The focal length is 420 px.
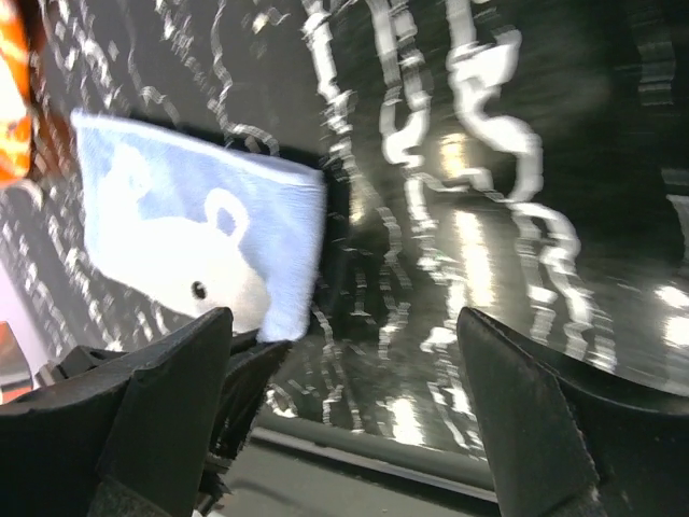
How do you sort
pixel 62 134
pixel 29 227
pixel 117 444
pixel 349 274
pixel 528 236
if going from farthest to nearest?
pixel 29 227
pixel 62 134
pixel 349 274
pixel 528 236
pixel 117 444

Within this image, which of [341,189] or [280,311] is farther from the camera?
[280,311]

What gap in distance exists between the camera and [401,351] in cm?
24.2

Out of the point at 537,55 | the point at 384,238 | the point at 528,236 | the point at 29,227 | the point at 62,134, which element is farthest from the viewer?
the point at 29,227

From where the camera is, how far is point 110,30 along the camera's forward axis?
0.942ft

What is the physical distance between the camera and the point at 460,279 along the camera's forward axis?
0.671 feet

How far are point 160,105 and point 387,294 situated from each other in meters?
0.201

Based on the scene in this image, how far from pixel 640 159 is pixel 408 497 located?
0.799ft

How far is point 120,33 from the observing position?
0.282 m

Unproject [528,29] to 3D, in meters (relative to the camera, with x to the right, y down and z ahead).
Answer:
(0.066, -0.086, 0.153)

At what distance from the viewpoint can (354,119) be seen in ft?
0.676

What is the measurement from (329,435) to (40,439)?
0.277 metres

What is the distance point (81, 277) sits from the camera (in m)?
0.463

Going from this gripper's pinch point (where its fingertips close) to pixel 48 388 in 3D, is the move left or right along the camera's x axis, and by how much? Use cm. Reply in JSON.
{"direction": "left", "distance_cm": 5.6}

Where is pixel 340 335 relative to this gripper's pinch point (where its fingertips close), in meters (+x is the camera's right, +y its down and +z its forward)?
(-0.003, 0.026, 0.115)

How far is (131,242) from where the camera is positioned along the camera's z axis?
0.328 m

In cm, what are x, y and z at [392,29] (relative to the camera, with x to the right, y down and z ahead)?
(1.9, -10.1, 18.1)

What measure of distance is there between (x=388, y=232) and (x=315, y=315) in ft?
0.274

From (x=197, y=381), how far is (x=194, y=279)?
0.198 m

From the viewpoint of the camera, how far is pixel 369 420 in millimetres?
278

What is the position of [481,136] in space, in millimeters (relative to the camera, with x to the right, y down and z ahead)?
(56, -53, 176)

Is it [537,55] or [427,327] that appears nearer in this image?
[537,55]

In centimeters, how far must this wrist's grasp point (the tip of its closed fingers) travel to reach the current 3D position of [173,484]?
7.2

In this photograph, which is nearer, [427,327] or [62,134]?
[427,327]

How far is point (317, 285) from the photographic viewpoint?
26.1 cm

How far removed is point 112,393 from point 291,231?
6.48 inches

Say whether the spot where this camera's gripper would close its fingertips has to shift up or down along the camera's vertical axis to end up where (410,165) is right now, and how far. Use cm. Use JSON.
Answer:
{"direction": "up", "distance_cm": 6.5}
